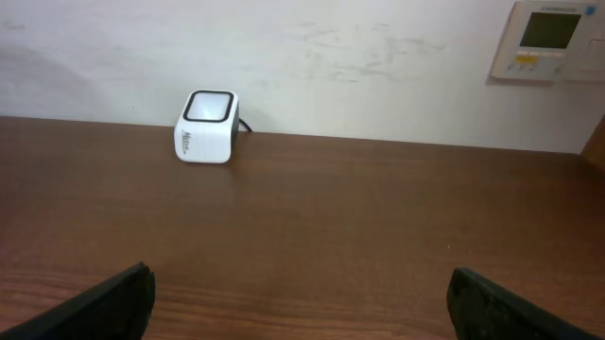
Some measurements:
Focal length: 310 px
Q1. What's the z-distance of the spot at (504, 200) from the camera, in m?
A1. 0.458 metres

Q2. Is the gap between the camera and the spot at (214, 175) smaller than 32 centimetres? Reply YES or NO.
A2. NO

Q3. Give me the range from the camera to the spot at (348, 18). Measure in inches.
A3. 20.2 inches

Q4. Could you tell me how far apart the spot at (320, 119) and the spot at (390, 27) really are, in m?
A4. 0.203 metres

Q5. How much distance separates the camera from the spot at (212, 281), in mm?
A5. 299 millimetres

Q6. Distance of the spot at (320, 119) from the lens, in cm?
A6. 61.1 centimetres

